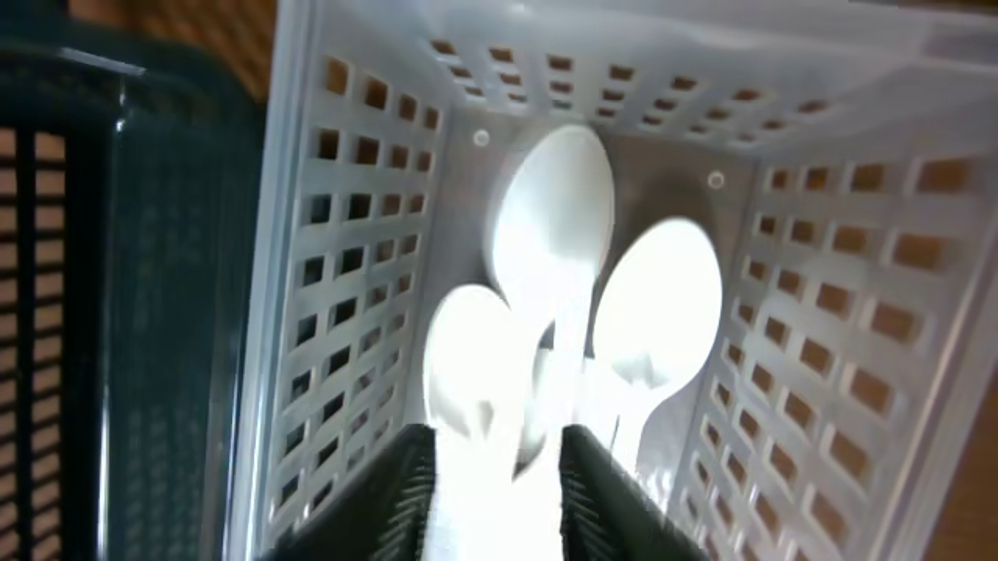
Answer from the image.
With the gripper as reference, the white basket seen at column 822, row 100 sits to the right.
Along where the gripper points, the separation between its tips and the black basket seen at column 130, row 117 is 11.4 centimeters.
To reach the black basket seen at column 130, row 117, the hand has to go left.
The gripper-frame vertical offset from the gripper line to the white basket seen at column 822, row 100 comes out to 6.2 centimeters up.
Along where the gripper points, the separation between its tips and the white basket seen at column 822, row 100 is 3.5 centimeters.
